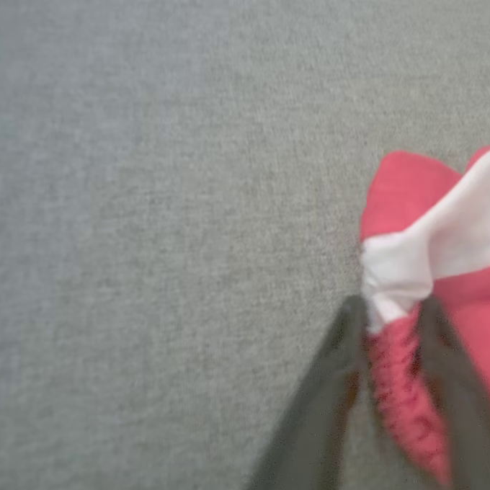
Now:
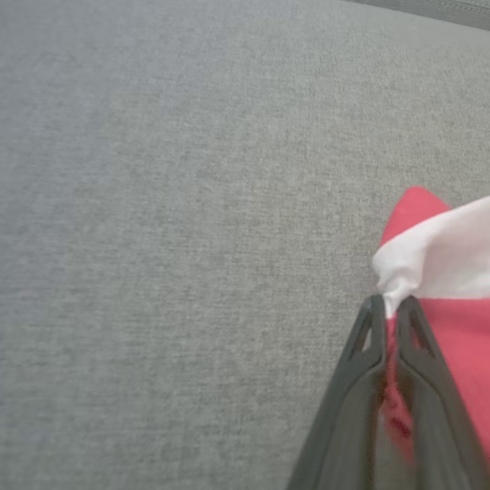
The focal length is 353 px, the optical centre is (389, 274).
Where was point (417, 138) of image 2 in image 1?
[214, 62]
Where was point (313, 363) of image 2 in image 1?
[33, 364]
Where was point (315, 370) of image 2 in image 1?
[35, 373]
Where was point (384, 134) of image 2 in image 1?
[168, 61]
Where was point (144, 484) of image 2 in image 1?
out of view
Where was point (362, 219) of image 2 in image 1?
[119, 172]
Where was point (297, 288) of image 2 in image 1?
[18, 272]
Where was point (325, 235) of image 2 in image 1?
[64, 199]
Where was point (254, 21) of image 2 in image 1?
out of view
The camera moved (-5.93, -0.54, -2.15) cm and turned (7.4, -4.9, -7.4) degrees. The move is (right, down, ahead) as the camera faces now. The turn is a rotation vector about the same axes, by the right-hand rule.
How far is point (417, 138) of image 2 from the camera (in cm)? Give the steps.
Same point in image 1: (214, 62)
Lens distortion: too large to triangulate
Depth ≈ 17.1 cm
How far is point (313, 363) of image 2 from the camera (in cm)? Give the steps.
Same point in image 1: (33, 364)
Lens distortion: too large to triangulate
Depth ≈ 10.8 cm
